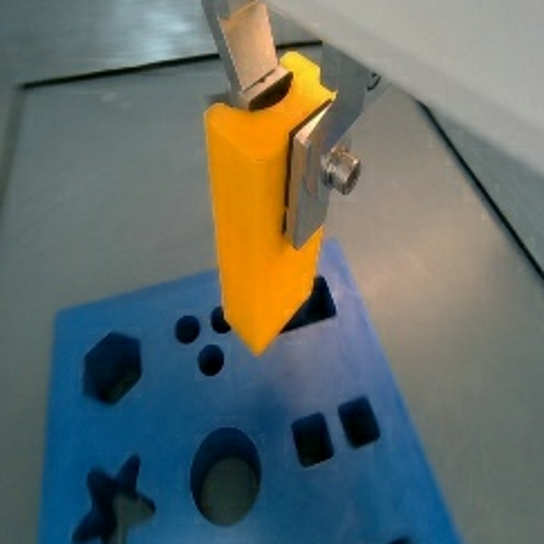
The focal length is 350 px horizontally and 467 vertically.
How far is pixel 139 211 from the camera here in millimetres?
373

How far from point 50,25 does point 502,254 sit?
587 mm

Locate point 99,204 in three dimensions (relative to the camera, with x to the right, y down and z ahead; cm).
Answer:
(-18.8, -5.5, 37.5)

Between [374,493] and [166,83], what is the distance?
0.46 m

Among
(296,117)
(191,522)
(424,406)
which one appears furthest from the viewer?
(424,406)

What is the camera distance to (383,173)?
0.42 meters

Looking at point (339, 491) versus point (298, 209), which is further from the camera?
point (339, 491)

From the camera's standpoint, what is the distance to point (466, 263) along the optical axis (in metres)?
0.36

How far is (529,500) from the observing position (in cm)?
25.9

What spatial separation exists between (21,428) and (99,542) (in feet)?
0.41

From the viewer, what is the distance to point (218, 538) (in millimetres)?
192

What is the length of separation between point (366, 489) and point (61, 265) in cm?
30.9

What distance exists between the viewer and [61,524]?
19.0 centimetres

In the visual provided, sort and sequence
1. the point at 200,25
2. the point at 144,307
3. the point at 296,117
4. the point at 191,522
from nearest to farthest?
1. the point at 296,117
2. the point at 191,522
3. the point at 144,307
4. the point at 200,25

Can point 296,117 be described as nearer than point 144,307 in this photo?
Yes

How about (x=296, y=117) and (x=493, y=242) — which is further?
(x=493, y=242)

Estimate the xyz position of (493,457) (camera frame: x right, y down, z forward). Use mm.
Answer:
(170, 107, 272)

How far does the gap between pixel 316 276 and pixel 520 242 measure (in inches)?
9.75

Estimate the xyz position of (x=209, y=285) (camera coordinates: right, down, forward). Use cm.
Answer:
(-4.9, 0.8, 27.2)

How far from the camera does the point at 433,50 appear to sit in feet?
0.21

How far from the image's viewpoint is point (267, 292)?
0.524 ft

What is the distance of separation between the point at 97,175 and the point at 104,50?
6.93 inches

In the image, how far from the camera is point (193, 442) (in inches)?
8.50
